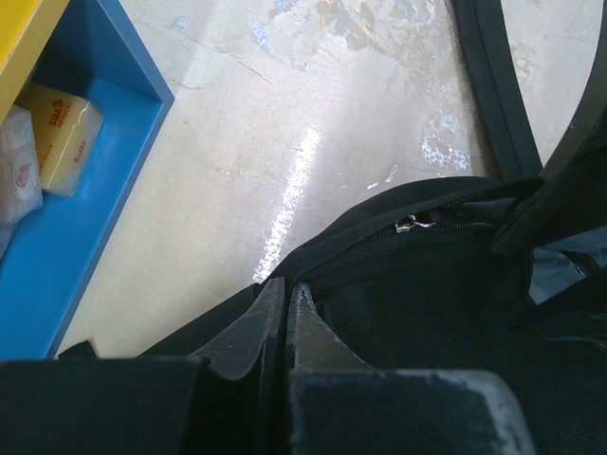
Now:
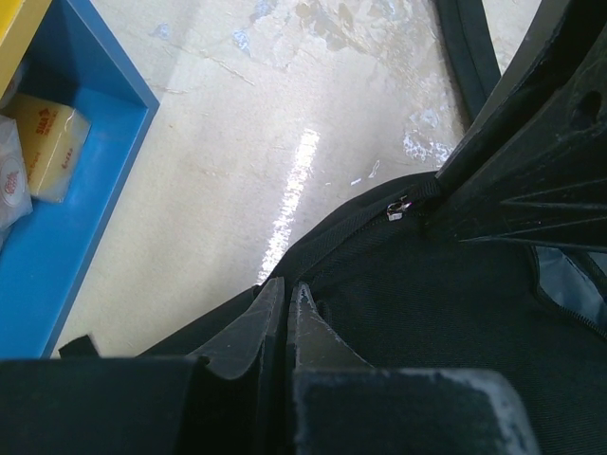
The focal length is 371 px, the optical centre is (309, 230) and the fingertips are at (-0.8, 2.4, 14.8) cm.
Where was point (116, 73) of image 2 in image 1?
[134, 66]
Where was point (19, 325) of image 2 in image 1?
[24, 323]
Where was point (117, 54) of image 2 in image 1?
[135, 45]
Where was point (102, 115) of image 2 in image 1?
[117, 108]
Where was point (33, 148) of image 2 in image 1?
[46, 140]
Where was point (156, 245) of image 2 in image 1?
[166, 243]
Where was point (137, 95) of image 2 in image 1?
[153, 88]
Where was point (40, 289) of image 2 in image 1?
[47, 285]
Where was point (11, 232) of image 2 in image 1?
[20, 226]
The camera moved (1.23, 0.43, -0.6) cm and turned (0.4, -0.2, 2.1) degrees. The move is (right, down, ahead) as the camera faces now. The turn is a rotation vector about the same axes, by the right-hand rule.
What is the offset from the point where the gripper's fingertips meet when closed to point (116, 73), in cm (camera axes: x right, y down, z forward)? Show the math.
Same point in image 1: (134, 66)
Lens distortion: small
Without the rotation = (134, 66) rotated by (-0.4, 0.2, -2.1) degrees = (130, 76)
Disparity in x = 130 - 116 = 14 px
Pixels from centre = 130 - 309 = -179 px
Depth = (focal length × move right - pixels from centre × move ahead) / disparity = (371 × 1.23 - (-179) × (-0.6)) / 14 = (456.33 - 107.4) / 14 = 348.93 / 14 = 24.9 cm
Right of the camera ≈ -13.2 cm
Down from the camera ≈ -10.7 cm
From the fingertips = (right, down, depth) - fingertips = (-13.2, -10.7, 24.9) - (-0.8, 2.4, 14.8) = (-12.4, -13.1, 10.1) cm
Is that point where the fingertips would close? no
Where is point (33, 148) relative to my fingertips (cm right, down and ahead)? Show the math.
Same point in image 1: (46, 140)
Lens distortion: small
Without the rotation = (46, 140) rotated by (-0.4, 0.2, -2.1) degrees = (45, 153)
Disparity in x = 45 - 33 = 12 px
Pixels from centre = 45 - 309 = -264 px
Depth = (focal length × move right - pixels from centre × move ahead) / disparity = (371 × 1.23 - (-264) × (-0.6)) / 12 = (456.33 - 158.4) / 12 = 297.93 / 12 = 24.8 cm
Right of the camera ≈ -18.7 cm
Down from the camera ≈ -5.6 cm
From the fingertips = (right, down, depth) - fingertips = (-18.7, -5.6, 24.8) - (-0.8, 2.4, 14.8) = (-17.9, -8.0, 10.0) cm
Is that point where the fingertips would close? no
